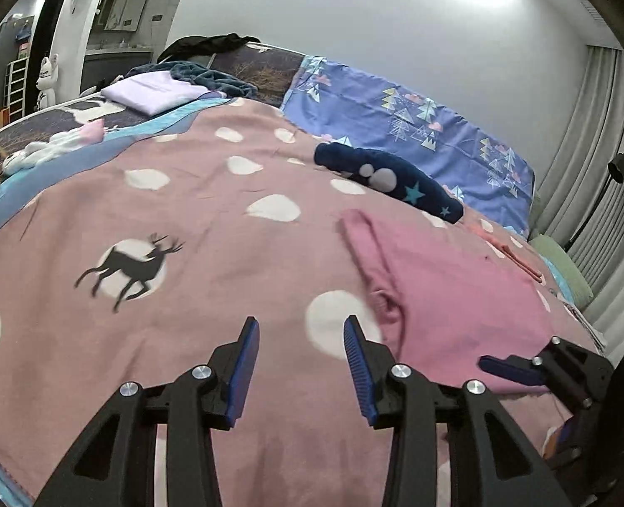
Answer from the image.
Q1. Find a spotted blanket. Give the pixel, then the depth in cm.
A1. x=189, y=220, 27 cm

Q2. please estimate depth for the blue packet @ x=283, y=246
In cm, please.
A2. I don't see a blue packet.

